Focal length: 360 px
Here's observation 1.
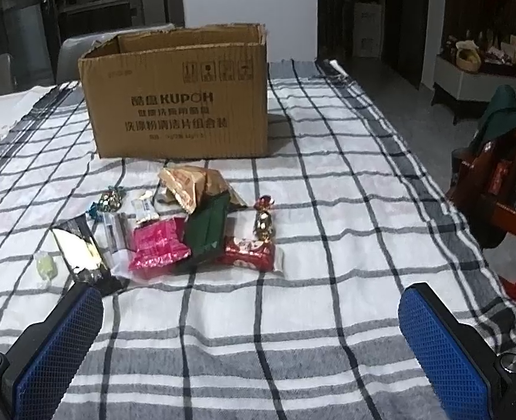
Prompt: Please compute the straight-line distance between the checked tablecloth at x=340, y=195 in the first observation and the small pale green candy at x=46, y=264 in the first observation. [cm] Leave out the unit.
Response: 31.5

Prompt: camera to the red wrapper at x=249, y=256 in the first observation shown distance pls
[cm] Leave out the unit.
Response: 30.6

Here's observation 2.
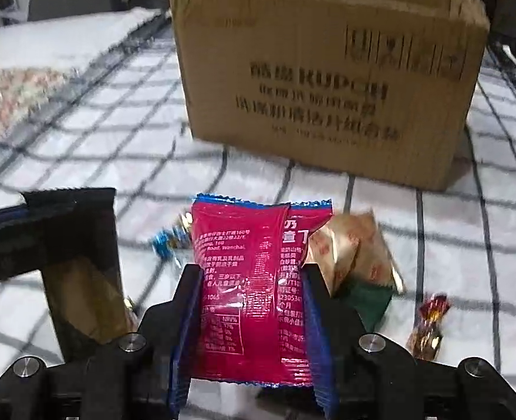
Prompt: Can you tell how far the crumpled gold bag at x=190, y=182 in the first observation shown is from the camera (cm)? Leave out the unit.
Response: 35.9

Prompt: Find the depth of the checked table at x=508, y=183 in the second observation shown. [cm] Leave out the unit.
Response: 28.3

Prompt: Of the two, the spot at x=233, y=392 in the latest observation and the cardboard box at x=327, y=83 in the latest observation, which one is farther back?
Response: cardboard box at x=327, y=83 in the latest observation

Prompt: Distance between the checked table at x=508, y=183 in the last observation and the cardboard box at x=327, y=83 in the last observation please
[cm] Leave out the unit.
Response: 20.5

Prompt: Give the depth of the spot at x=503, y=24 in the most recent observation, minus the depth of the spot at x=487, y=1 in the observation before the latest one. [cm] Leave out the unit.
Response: 52.9

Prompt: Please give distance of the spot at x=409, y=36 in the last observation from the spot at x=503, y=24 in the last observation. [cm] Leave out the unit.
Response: 345.9

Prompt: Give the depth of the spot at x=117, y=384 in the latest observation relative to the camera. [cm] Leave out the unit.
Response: 6.5

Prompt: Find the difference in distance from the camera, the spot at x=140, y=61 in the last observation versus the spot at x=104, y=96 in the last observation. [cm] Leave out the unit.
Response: 7.0

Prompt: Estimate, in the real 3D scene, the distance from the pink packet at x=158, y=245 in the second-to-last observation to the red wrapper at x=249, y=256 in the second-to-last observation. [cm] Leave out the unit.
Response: 7.9

